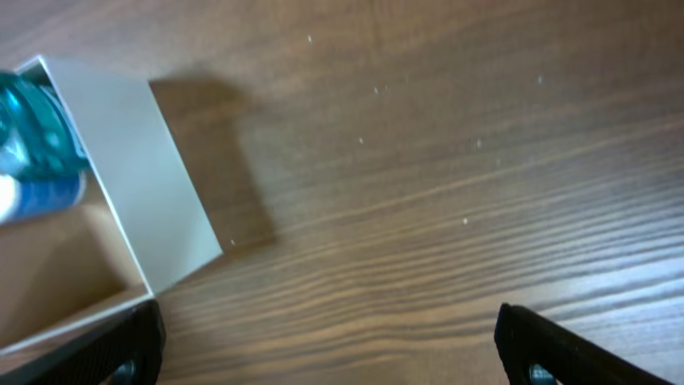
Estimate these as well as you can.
Which is the closer of the two, point [398, 328] or point [525, 101]? -> point [525, 101]
Range to point [206, 276]? A rough figure will do. -> about 14 inches
I'd like the distance from the camera to point [637, 15]. A rough figure will do. -> about 10 inches
I want to know how far point [490, 82] is from the camera. A rough figure will do. -> about 11 inches
